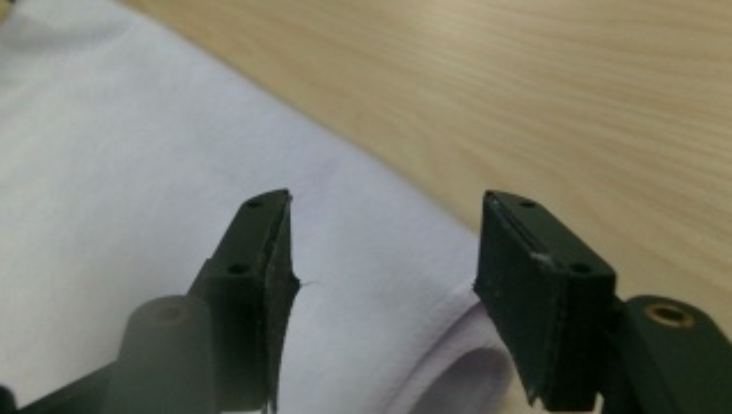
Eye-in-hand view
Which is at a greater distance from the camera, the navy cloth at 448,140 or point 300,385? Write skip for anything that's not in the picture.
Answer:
skip
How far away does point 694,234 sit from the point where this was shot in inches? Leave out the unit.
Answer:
7.0
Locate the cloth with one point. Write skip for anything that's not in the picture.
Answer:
88,223
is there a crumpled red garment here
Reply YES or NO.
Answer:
NO.
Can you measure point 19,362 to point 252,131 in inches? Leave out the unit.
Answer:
4.9
